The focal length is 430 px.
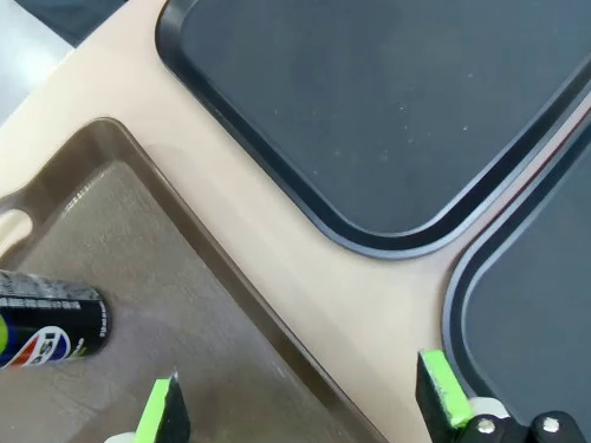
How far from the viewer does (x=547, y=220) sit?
0.748 feet

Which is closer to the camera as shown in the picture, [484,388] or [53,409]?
[484,388]

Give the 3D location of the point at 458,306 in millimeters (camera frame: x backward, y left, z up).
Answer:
(-227, -92, -47)

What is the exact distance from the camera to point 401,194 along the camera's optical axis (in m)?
0.243

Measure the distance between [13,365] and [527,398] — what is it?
0.929 feet

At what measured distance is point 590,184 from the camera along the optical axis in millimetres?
227

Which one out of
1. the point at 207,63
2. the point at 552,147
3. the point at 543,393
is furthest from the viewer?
the point at 207,63

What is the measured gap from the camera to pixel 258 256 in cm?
25.0

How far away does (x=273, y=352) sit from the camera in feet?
0.780

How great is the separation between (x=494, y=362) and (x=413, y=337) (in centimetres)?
5.2

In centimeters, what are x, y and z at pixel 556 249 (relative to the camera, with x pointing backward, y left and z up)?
(-22.4, -15.7, -1.5)

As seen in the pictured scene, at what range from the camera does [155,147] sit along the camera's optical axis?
271mm

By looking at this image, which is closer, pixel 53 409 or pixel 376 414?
pixel 376 414

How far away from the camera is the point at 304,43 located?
0.268 meters

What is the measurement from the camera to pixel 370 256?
0.240 m

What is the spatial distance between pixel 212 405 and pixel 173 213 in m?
0.121

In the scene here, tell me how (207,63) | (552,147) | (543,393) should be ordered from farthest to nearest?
(207,63)
(552,147)
(543,393)

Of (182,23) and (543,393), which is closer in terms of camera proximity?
(543,393)

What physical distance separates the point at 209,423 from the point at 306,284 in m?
0.104

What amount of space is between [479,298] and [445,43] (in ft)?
0.537

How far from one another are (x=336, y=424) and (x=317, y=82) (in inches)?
8.18

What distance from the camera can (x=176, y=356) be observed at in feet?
0.802

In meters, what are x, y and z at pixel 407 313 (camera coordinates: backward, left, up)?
(-0.232, -0.063, -0.051)
